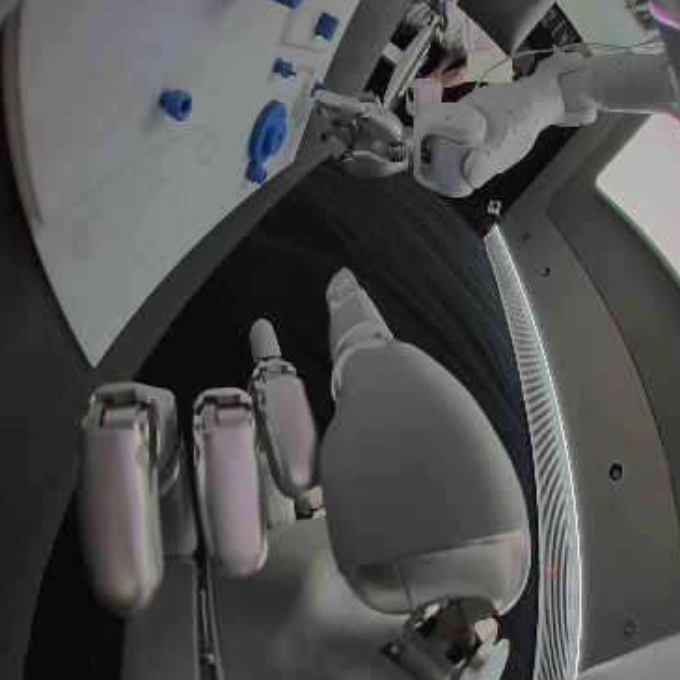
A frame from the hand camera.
* **the spot at (408, 336) vs the spot at (407, 218) nearer camera:** The spot at (408, 336).
* **depth excess of the spot at (524, 181) over the spot at (353, 235):** 1.48 meters.
* **dist the spot at (429, 211) to the spot at (408, 336):** 1.47 meters.
* **camera-to-spot at (429, 211) distance:** 1.99 meters.
* **camera depth of the spot at (492, 330):** 1.56 meters.
